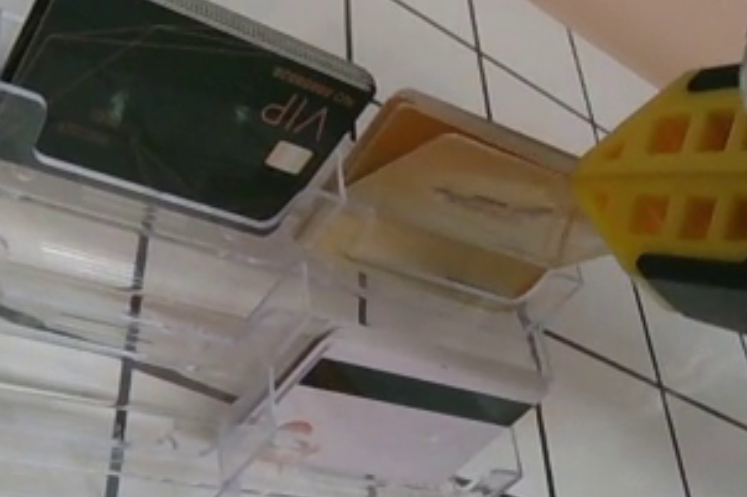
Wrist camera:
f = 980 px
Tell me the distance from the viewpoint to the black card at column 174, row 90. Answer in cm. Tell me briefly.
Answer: About 23.6 cm.
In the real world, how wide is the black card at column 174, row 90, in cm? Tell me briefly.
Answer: roughly 5.1 cm
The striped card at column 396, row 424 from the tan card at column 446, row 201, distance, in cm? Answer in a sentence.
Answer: That's roughly 6.9 cm.
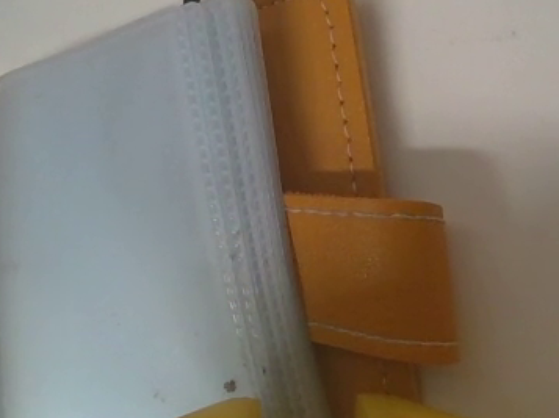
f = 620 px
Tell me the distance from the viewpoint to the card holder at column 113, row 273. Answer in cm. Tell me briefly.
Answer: About 10.2 cm.
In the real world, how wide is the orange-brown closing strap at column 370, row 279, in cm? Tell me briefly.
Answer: roughly 2.1 cm
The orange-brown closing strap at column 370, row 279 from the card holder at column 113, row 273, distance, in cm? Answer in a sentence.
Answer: That's roughly 4.4 cm.
